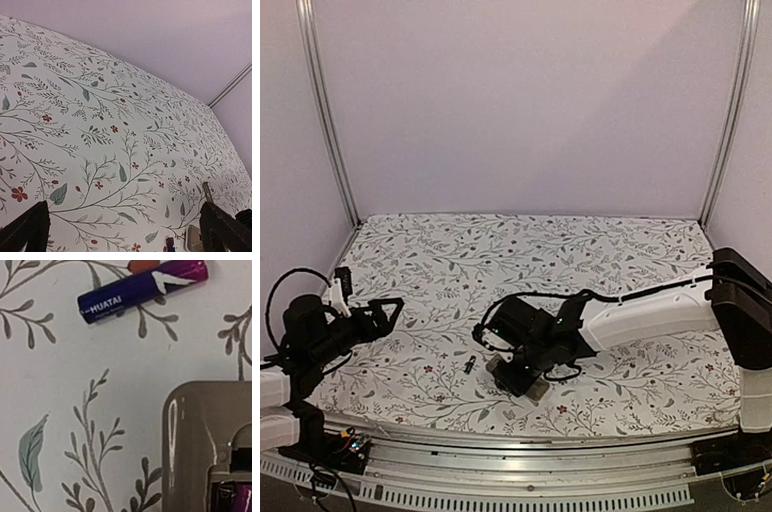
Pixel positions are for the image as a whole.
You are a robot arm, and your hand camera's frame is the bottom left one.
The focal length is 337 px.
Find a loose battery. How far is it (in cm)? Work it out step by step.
Pixel: (142, 287)
Endpoints: (79, 310), (204, 263)
Span in pixels = sqrt((204 - 79)^2 + (310 - 263)^2) = 134 px
Physical span: about 4.2 cm
Depth = focal length * physical span / span in pixels = 337 * 4.2 / 134 = 10.6 cm
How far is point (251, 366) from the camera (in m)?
0.108
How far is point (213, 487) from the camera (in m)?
0.087
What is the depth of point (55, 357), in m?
0.113
